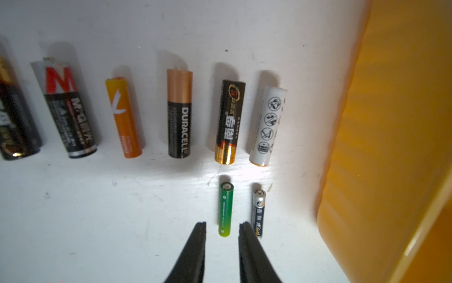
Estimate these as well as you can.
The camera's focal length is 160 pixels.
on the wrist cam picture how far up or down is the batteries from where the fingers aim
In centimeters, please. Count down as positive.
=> -5.9
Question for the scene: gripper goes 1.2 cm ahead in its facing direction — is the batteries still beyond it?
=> Yes
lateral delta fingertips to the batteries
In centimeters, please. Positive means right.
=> -2.5
